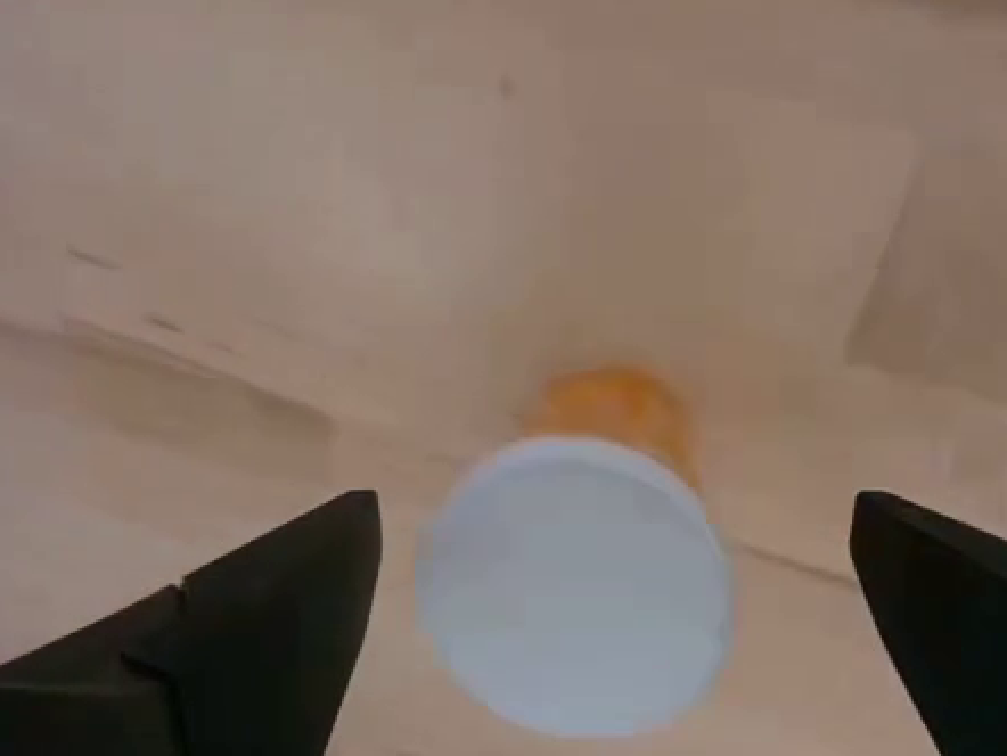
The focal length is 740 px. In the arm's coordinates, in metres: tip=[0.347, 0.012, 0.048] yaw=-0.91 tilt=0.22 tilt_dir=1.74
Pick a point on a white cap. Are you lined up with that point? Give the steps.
White cap: at (572, 561)
Spot straight below the gripper: (624, 517)
Error right in the image ≈ -0.005 m
Error up in the image ≈ -0.002 m
Image right, in the arm's axes = (cos(yaw), sin(yaw)) = (cos(-0.91), sin(-0.91)) = (0.614, -0.790)
Image up, in the arm's axes = (-sin(yaw), cos(yaw)) = (0.790, 0.614)
Move = error right × image right + error up × image up = -0.005 × (0.614, -0.790) + (-0.002) × (0.790, 0.614) = (-0.005, 0.003) m
Target = tip + move = (0.347, 0.012) + (-0.005, 0.003) = (0.342, 0.015) m
Distance to move = √((-0.005)² + 0.003²) = 0.006 m
Lined up (within 0.02 m)? 0.006 < 0.02, so yes
